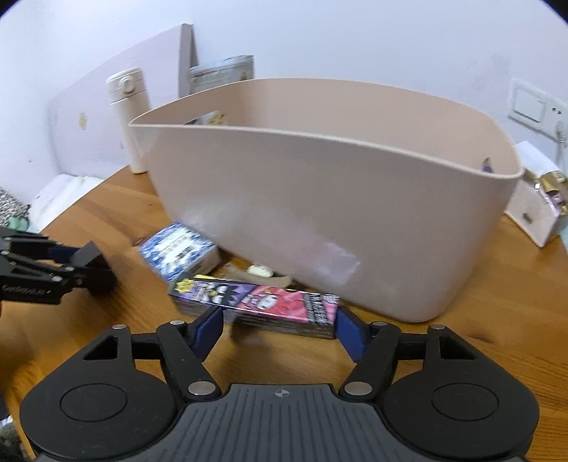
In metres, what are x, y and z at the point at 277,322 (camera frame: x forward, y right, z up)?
(0.143, -0.003, -0.040)

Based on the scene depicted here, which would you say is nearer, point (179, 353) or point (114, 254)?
point (179, 353)

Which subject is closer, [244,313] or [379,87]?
[244,313]

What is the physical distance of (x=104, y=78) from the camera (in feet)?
2.273

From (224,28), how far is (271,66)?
0.592 feet

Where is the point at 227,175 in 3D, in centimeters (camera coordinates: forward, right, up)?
(14.2, -3.1, 4.2)

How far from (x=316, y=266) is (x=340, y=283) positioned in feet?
0.060

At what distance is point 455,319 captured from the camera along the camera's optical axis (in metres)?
0.160

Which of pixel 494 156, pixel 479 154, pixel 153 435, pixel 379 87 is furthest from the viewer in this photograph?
pixel 379 87

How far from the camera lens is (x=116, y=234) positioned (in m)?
0.267

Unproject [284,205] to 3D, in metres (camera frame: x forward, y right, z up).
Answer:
(0.134, 0.001, 0.023)

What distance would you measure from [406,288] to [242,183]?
0.105 metres

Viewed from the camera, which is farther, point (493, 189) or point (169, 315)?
point (169, 315)

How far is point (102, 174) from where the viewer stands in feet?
3.339

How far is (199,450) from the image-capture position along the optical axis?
37mm

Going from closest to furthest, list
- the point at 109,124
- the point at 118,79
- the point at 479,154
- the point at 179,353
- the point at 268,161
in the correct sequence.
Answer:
the point at 179,353
the point at 268,161
the point at 479,154
the point at 118,79
the point at 109,124

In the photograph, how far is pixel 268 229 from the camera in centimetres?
15.8

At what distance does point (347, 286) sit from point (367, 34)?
53.2 cm

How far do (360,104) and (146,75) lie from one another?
728 millimetres

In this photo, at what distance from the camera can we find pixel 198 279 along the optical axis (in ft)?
0.551

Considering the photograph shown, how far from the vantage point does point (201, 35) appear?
0.523 m

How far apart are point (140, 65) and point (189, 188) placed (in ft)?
2.564

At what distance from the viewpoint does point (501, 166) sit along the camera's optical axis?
119mm
